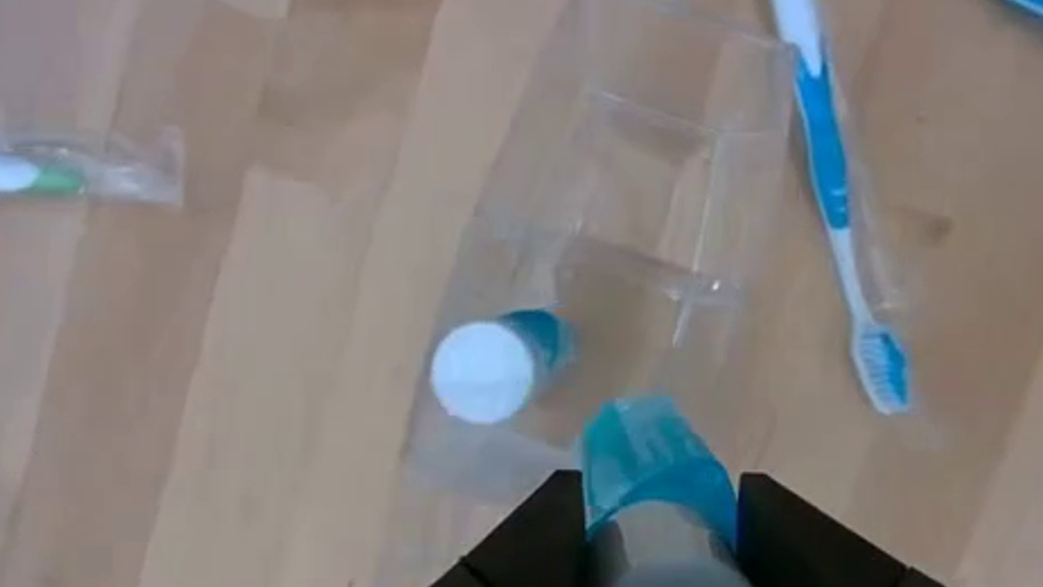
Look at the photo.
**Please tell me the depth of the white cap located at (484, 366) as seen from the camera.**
The white cap located at (484, 366) sits about 0.160 m away.

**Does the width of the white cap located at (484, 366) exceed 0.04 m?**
No

